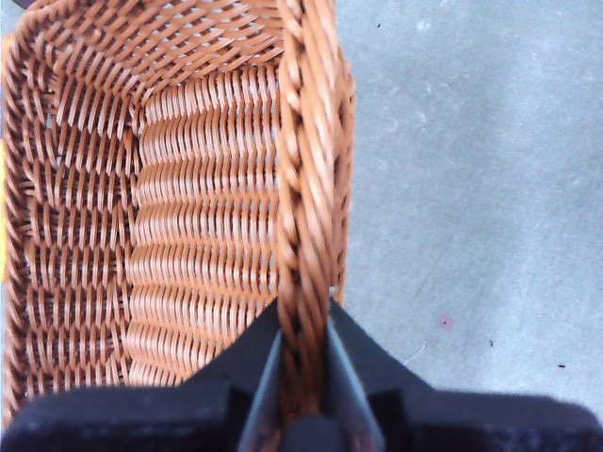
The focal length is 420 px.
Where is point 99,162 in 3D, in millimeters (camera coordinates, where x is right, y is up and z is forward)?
(-120, 36, 244)

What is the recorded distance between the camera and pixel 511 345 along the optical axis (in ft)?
1.090

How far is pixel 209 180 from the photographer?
219 millimetres

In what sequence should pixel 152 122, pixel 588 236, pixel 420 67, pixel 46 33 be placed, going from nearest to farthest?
pixel 46 33 < pixel 152 122 < pixel 588 236 < pixel 420 67

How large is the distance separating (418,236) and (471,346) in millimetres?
95

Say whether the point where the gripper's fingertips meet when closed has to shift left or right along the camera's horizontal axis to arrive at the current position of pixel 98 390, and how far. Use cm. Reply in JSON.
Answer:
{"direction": "left", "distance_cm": 2.8}

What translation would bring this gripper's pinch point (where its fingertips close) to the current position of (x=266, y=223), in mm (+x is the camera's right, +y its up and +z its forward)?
(-19, 26, 59)

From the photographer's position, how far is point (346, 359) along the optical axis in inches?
3.67

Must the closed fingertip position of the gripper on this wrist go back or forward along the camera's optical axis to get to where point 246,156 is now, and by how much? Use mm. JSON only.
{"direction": "forward", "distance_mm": 74}

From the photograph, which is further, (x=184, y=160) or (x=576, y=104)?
(x=576, y=104)

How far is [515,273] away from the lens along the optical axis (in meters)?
0.341

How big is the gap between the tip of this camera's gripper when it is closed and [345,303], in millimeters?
225

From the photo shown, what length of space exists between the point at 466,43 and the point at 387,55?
70mm

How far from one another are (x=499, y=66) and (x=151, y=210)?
31.8 cm

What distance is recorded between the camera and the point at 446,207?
1.174 feet

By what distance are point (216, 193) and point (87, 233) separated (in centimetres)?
8.3

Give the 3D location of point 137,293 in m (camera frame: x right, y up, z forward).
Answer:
(-0.097, -0.039, 0.241)

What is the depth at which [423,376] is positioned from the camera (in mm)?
336

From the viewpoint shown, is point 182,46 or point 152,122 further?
point 152,122

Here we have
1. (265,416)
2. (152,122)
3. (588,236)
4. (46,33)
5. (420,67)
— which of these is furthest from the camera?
(420,67)

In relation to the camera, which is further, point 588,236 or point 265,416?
point 588,236

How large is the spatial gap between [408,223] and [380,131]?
0.087m

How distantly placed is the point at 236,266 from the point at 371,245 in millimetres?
184

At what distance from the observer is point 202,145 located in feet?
0.744

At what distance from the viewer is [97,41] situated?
215 millimetres

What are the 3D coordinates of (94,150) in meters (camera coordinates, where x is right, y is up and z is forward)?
(-0.122, 0.042, 0.243)

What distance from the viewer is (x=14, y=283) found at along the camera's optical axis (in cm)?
21.5
